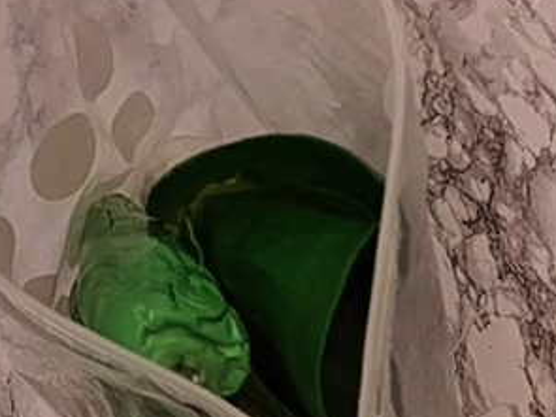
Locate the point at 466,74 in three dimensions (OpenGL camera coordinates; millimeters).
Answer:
(147, 106, -489)

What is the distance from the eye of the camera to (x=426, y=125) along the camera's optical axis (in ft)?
1.460

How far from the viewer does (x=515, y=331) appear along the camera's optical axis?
374 millimetres

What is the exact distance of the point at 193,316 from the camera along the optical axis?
90 mm

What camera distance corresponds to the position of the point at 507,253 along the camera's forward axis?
404 mm

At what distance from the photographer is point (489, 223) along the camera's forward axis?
413 millimetres

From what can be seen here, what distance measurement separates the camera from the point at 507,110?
47.9 centimetres

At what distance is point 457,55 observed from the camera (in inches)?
19.60

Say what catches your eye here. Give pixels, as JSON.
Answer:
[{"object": "green food", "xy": [276, 257]}]

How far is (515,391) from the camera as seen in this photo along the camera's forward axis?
1.153ft
